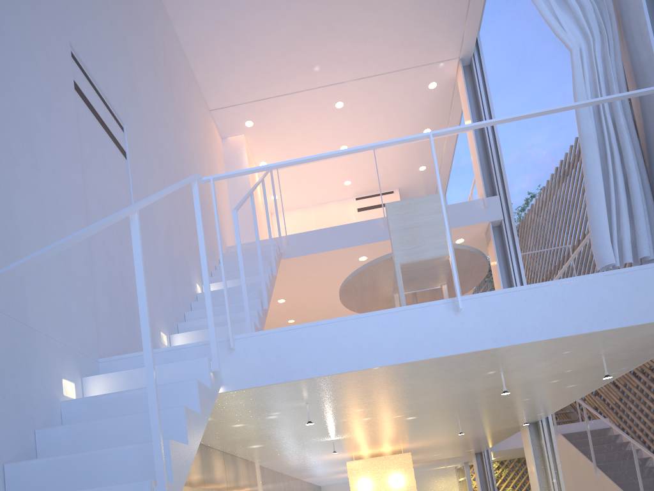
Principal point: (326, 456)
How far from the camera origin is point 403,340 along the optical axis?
1.50 metres

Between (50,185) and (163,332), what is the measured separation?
747 millimetres

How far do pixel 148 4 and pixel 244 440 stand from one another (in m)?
2.24

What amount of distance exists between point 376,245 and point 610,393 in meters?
2.99

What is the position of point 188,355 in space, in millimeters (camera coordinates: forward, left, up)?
(1565, 414, 303)

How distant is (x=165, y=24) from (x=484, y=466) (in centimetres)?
409

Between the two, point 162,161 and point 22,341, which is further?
point 162,161

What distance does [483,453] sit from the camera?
5089 mm

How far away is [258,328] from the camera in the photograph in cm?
227

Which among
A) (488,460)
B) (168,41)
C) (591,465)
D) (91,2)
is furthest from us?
(488,460)

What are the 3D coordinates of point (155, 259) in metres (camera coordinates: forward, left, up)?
(2.19, 0.72, 0.82)

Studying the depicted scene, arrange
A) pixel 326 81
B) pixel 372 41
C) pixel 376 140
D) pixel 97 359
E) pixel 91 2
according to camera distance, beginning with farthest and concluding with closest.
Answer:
pixel 376 140 > pixel 326 81 > pixel 372 41 > pixel 91 2 > pixel 97 359

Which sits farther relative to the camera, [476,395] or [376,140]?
[376,140]

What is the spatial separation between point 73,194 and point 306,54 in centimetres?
257

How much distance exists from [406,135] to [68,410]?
13.1 feet

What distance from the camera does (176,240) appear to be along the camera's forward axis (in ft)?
8.24

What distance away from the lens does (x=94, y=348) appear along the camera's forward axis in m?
1.58

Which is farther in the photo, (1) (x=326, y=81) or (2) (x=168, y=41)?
(1) (x=326, y=81)

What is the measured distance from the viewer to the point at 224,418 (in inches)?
75.1

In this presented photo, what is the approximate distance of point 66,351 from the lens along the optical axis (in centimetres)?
142

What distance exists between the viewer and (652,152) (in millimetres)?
1584

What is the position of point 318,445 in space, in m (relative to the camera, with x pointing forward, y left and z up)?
(3.01, 0.05, 0.06)

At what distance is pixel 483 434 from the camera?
3.59 m
